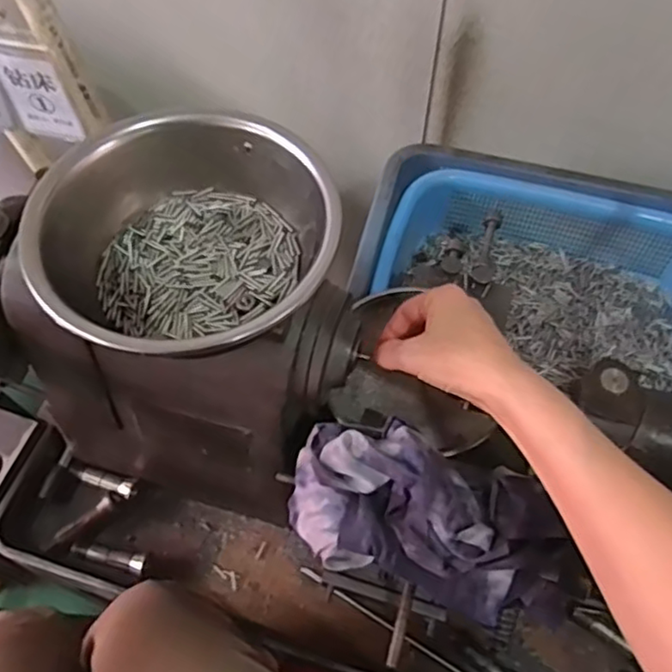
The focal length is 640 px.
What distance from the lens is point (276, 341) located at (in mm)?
417

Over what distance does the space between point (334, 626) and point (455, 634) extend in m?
0.11

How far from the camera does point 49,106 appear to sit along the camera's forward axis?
57.5 centimetres

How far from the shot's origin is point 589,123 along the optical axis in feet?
2.42

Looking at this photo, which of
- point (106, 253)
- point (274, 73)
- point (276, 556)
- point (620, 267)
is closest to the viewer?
point (106, 253)

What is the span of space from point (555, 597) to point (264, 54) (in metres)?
0.70

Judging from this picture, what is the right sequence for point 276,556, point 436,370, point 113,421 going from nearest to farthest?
1. point 436,370
2. point 113,421
3. point 276,556

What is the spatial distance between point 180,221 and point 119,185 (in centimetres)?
4.5

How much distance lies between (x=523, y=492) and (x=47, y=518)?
46.9cm

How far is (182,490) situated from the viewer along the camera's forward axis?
62.4 centimetres

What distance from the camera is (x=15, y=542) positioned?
611 mm

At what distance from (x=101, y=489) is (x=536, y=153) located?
0.63 metres

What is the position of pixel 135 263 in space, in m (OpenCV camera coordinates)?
(-0.133, -0.048, 0.425)

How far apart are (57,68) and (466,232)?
444mm

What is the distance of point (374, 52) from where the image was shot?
29.90 inches

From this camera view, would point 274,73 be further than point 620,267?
Yes

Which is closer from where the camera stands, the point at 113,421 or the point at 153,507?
the point at 113,421

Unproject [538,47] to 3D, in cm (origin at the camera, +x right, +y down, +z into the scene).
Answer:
(21.7, -31.0, 69.0)

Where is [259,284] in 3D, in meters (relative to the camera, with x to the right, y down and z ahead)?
(-0.050, -0.034, 0.417)

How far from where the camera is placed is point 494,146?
80.9cm

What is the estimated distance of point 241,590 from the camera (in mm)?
595

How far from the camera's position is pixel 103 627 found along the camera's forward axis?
0.48 m
